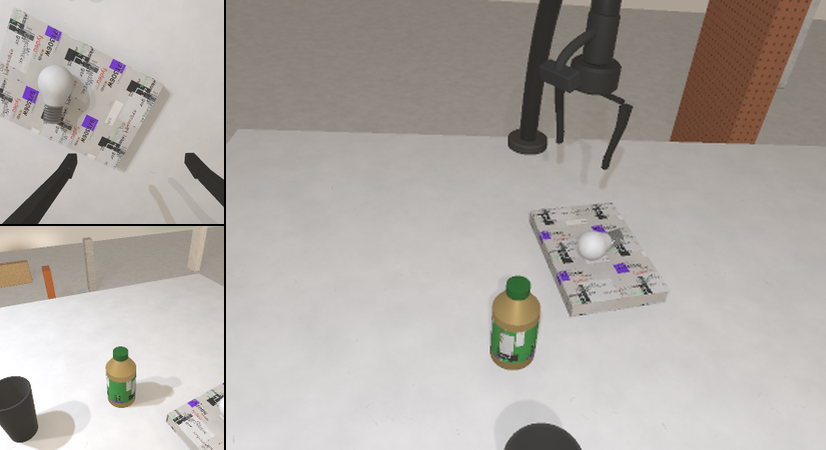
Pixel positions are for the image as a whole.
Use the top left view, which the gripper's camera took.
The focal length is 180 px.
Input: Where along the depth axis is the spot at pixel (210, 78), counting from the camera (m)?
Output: Approximately 0.28 m.
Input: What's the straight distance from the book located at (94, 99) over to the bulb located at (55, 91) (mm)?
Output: Approximately 65 mm.
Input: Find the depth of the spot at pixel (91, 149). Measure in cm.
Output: Approximately 29 cm.
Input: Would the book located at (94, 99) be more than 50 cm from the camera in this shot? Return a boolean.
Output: False
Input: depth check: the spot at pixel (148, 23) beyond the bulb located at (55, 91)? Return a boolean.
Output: True
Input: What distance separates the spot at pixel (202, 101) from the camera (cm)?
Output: Approximately 29 cm.
